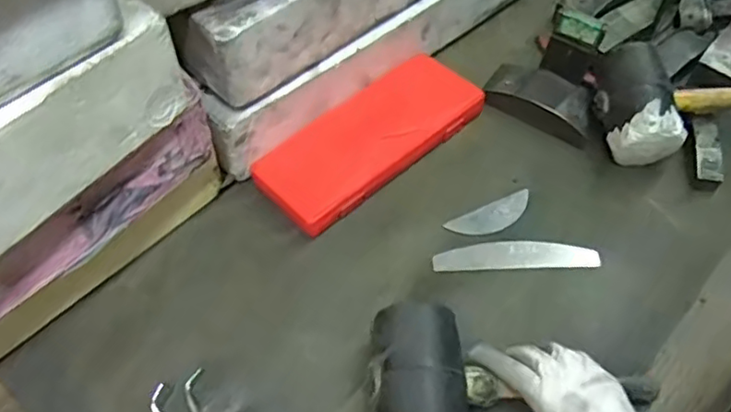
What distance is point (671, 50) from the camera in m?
0.76

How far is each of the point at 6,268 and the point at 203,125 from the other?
0.18 meters

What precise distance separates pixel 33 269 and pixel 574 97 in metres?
0.56

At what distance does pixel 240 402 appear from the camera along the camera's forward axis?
51.0cm

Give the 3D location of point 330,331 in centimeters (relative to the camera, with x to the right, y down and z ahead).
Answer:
(-3.0, 11.0, 55.1)

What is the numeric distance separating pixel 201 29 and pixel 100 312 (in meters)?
0.27

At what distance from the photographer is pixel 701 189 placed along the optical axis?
65.2 centimetres

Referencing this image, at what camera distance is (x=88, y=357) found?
0.54m

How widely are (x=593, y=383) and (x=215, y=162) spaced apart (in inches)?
15.09

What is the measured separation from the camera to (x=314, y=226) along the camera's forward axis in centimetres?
59.0

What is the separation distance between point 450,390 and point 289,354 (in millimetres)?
149

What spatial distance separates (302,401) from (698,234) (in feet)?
1.39

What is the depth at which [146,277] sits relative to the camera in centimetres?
58.5

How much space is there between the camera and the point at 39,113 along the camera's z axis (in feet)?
1.17

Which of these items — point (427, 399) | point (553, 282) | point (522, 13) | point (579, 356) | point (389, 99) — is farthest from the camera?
point (522, 13)

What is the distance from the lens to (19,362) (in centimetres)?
52.9

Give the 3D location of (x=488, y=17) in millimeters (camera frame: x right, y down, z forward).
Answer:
(157, -241, 798)

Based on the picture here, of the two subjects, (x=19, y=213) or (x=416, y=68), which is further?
(x=416, y=68)

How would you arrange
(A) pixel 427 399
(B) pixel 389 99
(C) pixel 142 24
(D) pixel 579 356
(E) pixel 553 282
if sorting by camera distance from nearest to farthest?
(C) pixel 142 24 < (A) pixel 427 399 < (D) pixel 579 356 < (E) pixel 553 282 < (B) pixel 389 99

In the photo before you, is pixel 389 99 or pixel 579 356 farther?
pixel 389 99

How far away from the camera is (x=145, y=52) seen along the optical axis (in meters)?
0.40

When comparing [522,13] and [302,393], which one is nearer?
[302,393]

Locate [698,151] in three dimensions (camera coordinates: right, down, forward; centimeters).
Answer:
(34.9, -5.7, 65.7)
